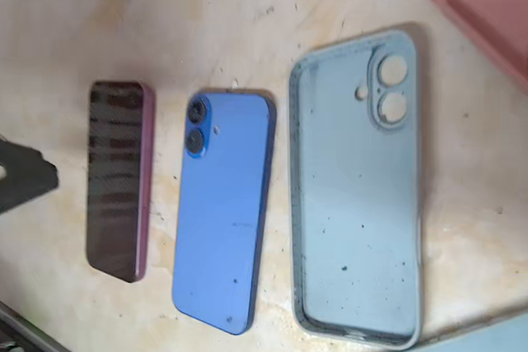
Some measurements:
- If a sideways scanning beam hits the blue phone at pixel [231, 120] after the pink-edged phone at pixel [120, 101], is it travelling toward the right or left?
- right
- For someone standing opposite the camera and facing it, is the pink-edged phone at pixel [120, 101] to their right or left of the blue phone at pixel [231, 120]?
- right
